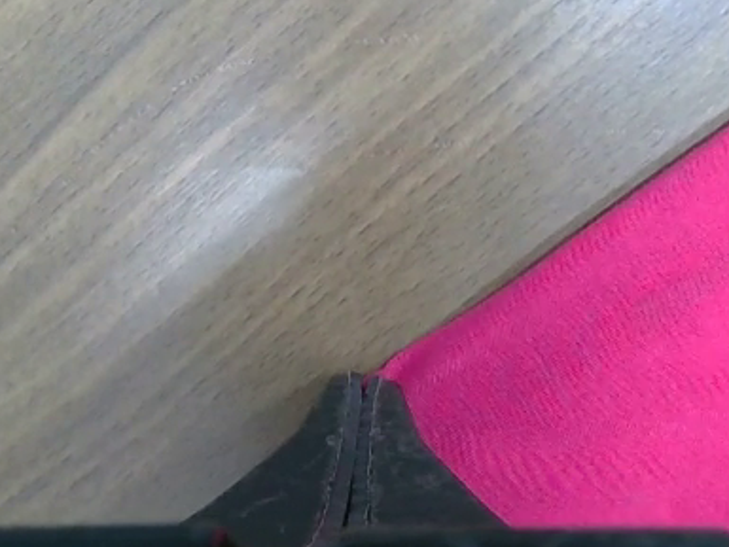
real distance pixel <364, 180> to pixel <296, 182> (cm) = 1.3
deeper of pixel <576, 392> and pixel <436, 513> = pixel <576, 392>
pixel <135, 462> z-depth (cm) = 15.6
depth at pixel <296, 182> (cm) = 14.6
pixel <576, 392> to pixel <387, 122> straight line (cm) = 6.6
